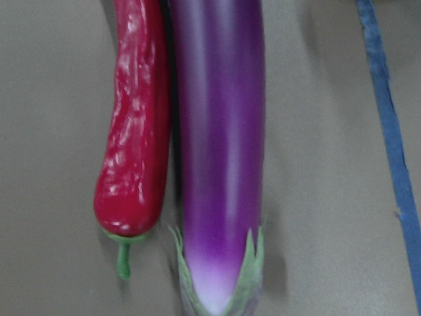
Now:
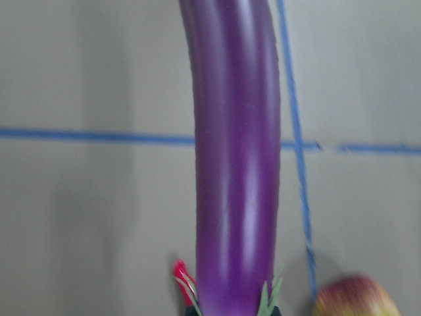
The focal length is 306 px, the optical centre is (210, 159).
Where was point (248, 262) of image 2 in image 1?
moved
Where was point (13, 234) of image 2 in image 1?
out of view
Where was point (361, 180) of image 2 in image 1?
out of view
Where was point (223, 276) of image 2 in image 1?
moved
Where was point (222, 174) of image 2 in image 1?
moved
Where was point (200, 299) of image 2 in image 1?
moved
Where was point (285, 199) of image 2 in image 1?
out of view
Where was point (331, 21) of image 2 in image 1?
out of view
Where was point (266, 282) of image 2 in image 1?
on the gripper
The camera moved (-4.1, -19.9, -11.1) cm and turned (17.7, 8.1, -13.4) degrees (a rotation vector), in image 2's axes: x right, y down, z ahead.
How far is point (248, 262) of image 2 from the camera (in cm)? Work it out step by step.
Match in image 1: it moved, so can't triangulate
Estimated depth: about 10.8 cm
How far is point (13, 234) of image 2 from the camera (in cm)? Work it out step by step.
Match in image 1: out of view, so can't triangulate
Estimated depth: about 28.2 cm
